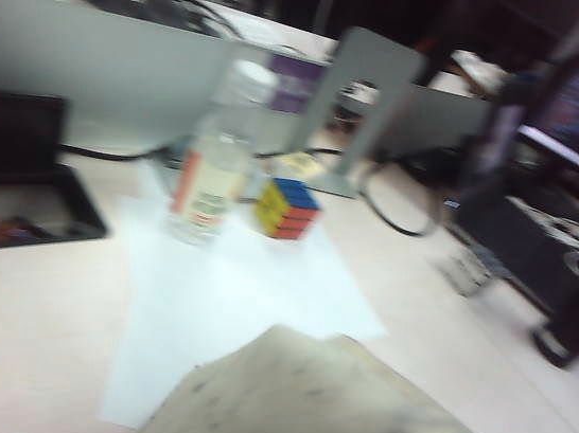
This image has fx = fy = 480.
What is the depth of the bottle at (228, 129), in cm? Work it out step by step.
True size ≈ 20.3 cm
Endpoints: (191, 241), (251, 62)
Size in the image = √((251 - 191)² + (241 - 62)²) = 189 px
Depth = focal length × true size / size in the image = 480 × 20.3 / 189 = 51.6 cm
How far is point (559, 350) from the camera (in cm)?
73.2
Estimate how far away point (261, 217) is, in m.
0.638
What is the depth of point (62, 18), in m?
0.462
